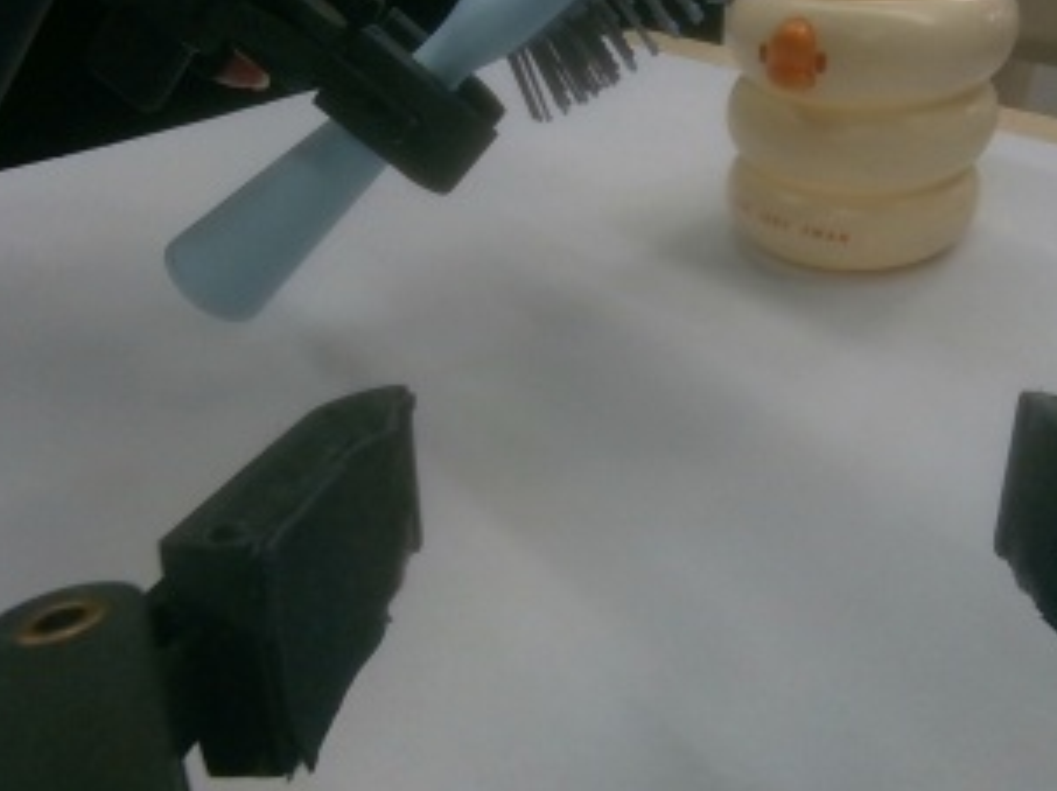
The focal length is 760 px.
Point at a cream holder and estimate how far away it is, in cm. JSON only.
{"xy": [869, 36], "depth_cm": 24.7}
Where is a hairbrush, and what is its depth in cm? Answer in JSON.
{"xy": [551, 8], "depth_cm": 18.2}
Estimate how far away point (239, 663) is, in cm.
6.5
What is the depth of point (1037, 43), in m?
1.520
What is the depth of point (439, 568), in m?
0.201
